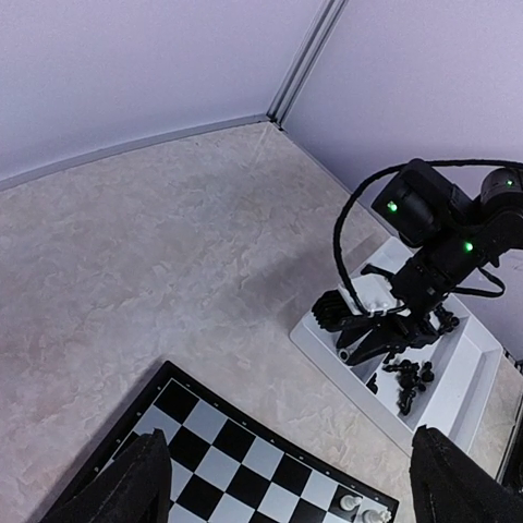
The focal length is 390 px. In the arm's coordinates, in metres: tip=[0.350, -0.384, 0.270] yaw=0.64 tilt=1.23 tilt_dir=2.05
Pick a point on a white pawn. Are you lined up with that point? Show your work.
White pawn: at (350, 501)
Spot straight below the gripper: (165, 512)
Offset right in the image ≈ 0.172 m
Offset up in the image ≈ 0.019 m
Image right, in the arm's axes = (cos(yaw), sin(yaw)) = (cos(0.64), sin(0.64)) = (0.802, 0.597)
Image up, in the arm's axes = (-sin(yaw), cos(yaw)) = (-0.597, 0.802)
Move = offset right × image right + offset up × image up = 0.172 × (0.802, 0.597) + 0.019 × (-0.597, 0.802) = (0.127, 0.118) m
Goal = tip + move = (0.350, -0.384) + (0.127, 0.118) = (0.477, -0.266) m
Distance to move = √(0.127² + 0.118²) = 0.173 m
Lined up (within 0.02 m)? 0.173 ≥ 0.02, so no
